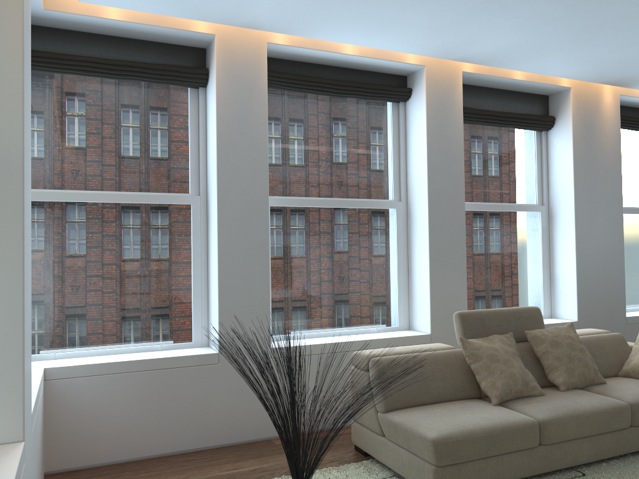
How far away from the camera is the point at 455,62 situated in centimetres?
495

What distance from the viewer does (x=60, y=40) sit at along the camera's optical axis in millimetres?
3902

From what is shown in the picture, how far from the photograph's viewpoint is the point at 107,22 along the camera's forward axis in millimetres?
3807

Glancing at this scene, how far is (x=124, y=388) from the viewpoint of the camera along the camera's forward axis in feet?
12.3

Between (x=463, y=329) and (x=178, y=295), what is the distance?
84.2 inches

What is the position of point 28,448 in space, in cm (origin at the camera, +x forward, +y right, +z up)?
(230, -121, -87)

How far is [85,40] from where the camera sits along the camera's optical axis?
3966mm

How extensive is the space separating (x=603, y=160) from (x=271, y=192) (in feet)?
11.5

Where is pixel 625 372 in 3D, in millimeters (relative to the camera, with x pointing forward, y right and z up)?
(4251, 2351, -1024)

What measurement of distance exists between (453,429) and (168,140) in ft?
9.49

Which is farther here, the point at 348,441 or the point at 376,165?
the point at 376,165

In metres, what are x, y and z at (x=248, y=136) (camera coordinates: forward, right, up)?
(4.14, -0.53, 0.77)

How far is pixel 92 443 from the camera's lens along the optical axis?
364cm

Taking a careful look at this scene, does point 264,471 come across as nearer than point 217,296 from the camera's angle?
Yes

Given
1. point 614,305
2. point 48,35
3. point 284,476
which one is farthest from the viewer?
point 614,305

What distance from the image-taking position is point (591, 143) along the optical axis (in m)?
5.61

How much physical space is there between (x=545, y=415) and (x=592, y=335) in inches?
54.6

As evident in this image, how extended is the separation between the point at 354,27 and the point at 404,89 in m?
1.14

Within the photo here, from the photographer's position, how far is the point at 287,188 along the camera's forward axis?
4656 mm

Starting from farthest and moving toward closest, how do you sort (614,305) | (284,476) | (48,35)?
(614,305) → (48,35) → (284,476)

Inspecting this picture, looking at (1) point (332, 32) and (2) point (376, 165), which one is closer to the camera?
(1) point (332, 32)

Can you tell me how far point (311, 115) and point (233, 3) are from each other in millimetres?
1376

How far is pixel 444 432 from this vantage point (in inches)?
121
